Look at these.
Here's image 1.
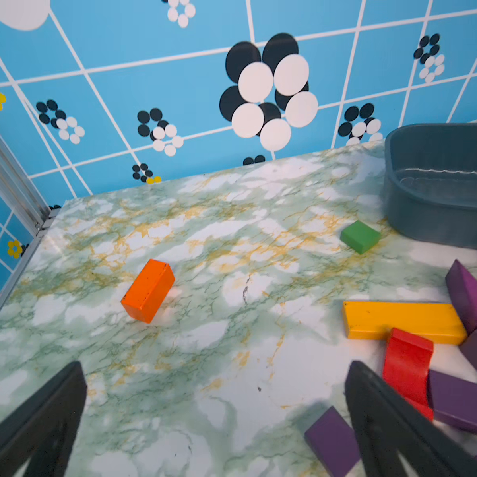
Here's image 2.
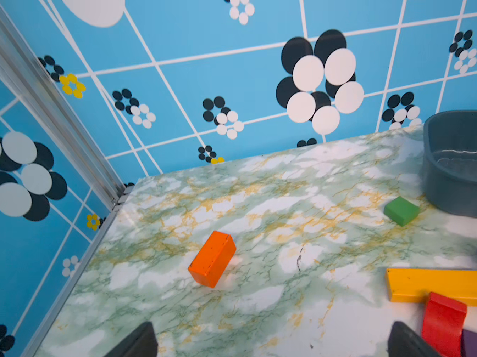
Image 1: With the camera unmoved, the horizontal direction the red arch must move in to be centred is left.
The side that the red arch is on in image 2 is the right.
